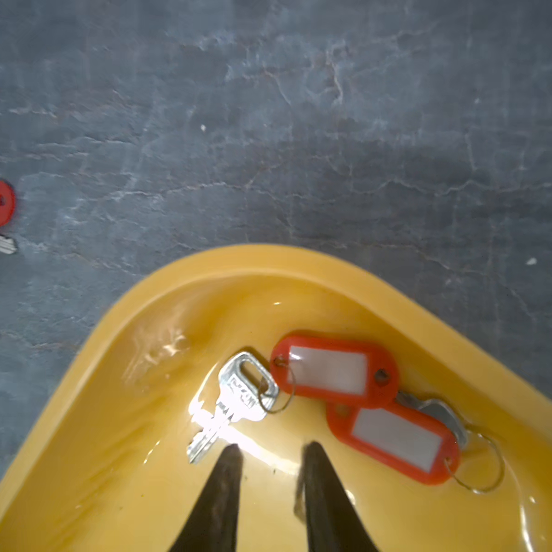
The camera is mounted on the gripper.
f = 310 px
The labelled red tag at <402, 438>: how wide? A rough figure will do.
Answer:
2 cm
